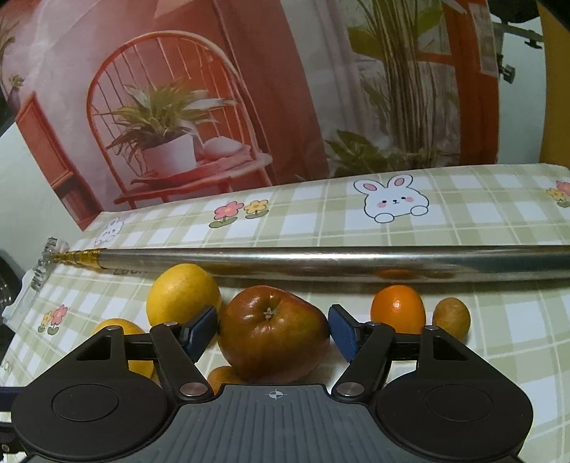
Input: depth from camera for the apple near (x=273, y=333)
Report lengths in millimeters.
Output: 117mm
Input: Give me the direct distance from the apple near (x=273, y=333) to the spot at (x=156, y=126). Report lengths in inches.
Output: 21.8in
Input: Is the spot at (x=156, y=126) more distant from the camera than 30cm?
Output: Yes
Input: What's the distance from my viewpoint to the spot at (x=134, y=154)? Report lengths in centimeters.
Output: 55.6cm
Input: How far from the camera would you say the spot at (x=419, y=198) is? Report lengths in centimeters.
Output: 25.0cm
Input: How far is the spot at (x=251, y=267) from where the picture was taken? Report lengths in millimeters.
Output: 218mm
